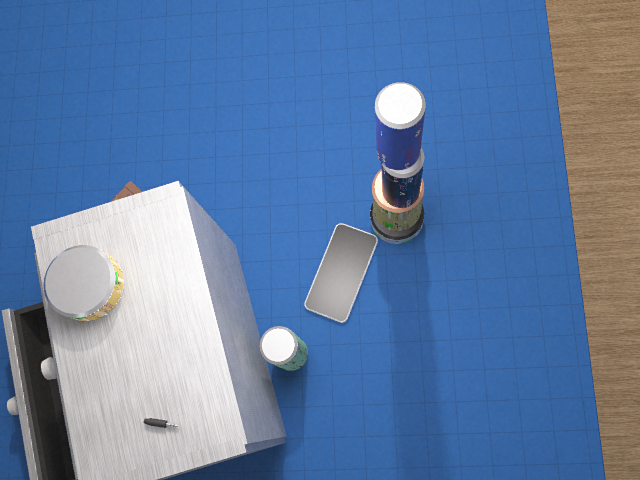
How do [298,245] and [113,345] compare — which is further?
[298,245]

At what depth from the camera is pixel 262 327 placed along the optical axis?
1.100 meters

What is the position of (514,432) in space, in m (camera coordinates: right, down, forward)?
(0.287, 0.284, 1.025)

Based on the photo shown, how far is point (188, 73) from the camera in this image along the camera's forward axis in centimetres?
122.3

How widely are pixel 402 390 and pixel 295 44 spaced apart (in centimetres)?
61.7

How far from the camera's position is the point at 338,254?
3.636 ft

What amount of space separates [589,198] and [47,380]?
156.2cm

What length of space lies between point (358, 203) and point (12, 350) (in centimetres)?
57.5

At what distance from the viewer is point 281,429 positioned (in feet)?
3.370

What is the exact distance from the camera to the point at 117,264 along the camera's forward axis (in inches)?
32.21

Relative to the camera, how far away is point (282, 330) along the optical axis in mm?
960

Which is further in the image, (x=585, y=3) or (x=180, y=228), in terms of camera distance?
(x=585, y=3)

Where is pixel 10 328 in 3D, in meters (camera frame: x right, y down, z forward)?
(-0.464, 0.133, 1.042)

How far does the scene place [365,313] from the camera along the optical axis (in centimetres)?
108.9

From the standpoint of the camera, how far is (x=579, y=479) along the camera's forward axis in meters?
1.001

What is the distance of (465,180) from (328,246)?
0.247 metres

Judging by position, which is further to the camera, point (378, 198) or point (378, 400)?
point (378, 400)
